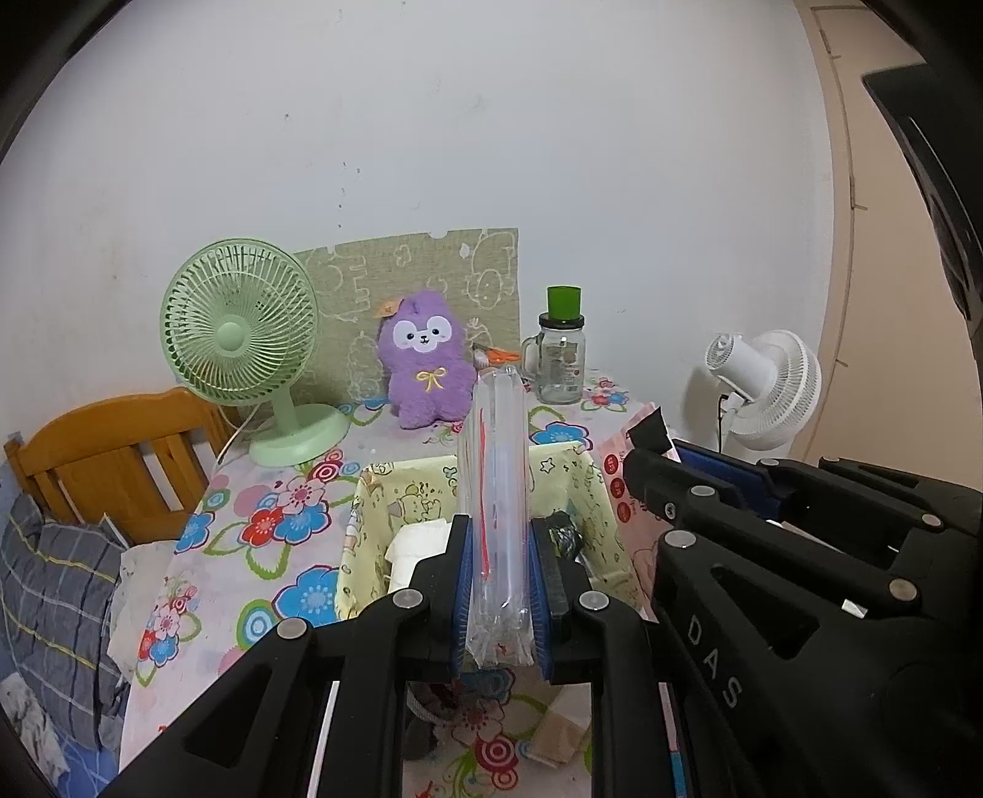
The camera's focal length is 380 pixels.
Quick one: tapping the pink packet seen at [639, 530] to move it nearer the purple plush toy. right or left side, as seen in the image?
right
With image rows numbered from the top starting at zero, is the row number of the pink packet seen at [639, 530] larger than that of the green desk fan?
yes
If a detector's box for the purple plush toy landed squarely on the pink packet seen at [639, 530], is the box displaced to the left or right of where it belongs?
right
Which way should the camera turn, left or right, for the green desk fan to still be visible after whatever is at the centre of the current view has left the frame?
left
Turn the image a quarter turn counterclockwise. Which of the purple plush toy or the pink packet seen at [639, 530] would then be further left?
the purple plush toy
